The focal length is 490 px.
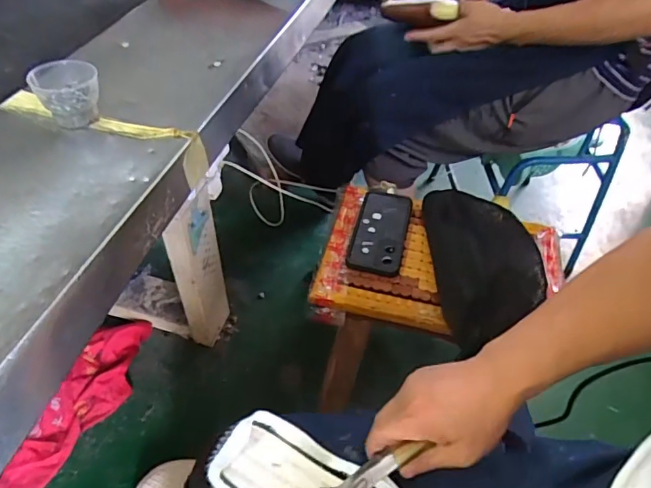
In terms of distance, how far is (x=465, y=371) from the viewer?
418 mm

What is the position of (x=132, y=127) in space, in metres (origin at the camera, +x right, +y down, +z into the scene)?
(-0.203, -0.123, 0.513)

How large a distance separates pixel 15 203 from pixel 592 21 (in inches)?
32.72

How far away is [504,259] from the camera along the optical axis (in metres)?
0.662

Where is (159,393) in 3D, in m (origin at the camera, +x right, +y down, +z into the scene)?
(-0.359, 0.325, 1.067)

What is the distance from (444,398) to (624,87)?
781 mm

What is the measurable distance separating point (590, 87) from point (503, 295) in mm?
482

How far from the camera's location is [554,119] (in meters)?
0.898

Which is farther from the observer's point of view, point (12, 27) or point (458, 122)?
point (458, 122)

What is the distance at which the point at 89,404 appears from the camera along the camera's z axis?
101.8 centimetres

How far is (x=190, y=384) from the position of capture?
1.091 m

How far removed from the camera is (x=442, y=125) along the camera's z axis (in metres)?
0.942

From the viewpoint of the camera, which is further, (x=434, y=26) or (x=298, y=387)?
(x=298, y=387)

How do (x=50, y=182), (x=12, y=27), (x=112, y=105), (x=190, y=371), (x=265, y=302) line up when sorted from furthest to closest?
(x=265, y=302) → (x=190, y=371) → (x=12, y=27) → (x=112, y=105) → (x=50, y=182)

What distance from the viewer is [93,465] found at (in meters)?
0.959

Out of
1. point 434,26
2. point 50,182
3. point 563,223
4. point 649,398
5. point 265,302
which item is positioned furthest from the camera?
point 563,223

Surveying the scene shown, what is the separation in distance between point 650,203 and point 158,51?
1.643m

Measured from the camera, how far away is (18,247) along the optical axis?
1.329 feet

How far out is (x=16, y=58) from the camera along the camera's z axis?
68.3cm

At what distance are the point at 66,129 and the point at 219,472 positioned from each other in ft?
1.225

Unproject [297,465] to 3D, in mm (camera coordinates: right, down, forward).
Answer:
(-23, 185, 411)

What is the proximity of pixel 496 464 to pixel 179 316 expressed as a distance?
795mm

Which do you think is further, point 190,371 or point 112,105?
point 190,371
